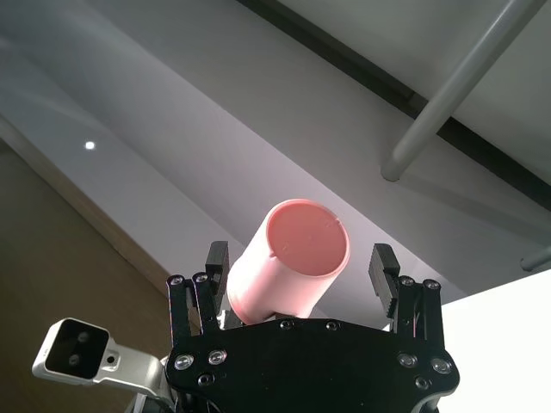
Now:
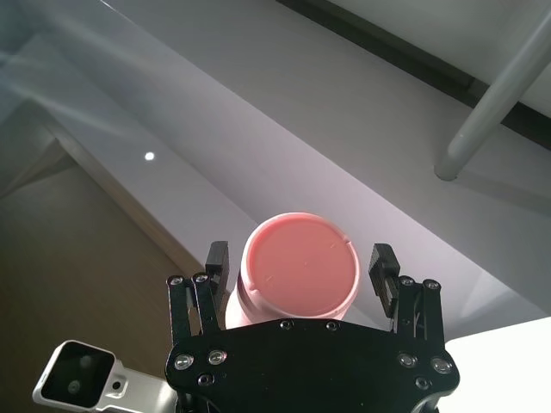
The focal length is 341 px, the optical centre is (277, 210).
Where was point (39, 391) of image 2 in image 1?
[43, 364]
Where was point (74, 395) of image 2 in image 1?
[74, 367]
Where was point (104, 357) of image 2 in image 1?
[100, 333]
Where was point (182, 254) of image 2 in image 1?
[131, 247]
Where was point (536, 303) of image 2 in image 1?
[459, 286]
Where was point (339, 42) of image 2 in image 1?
[297, 47]
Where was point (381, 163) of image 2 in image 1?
[335, 163]
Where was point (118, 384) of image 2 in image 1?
[112, 358]
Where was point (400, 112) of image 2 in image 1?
[352, 117]
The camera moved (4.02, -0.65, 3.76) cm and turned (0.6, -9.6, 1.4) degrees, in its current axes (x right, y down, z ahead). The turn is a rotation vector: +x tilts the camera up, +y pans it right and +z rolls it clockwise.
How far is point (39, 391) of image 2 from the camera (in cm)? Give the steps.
Same point in image 1: (43, 364)
Lens distortion: small
With the camera's turn undone = (43, 364) rotated by (-0.6, 9.6, -1.4) degrees = (122, 359)
Disparity in x = 122 − 39 = 83 px
Pixels from centre = 122 − 277 = -155 px
Depth = (focal length × move right − pixels from centre × move ahead) ÷ disparity = (341 × 4.02 − (-155) × 3.76) ÷ 83 = (1370.82 − (-582.8)) ÷ 83 = 1953.62 ÷ 83 = 23.5 cm
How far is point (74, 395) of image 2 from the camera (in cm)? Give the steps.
Same point in image 1: (74, 367)
Lens distortion: small
With the camera's turn undone = (74, 367) rotated by (-0.6, 9.6, -1.4) degrees = (148, 363)
Disparity in x = 148 − 74 = 74 px
Pixels from centre = 148 − 277 = -129 px
Depth = (focal length × move right − pixels from centre × move ahead) ÷ disparity = (341 × 4.02 − (-129) × 3.76) ÷ 74 = (1370.82 − (-485.04)) ÷ 74 = 1855.86 ÷ 74 = 25.1 cm
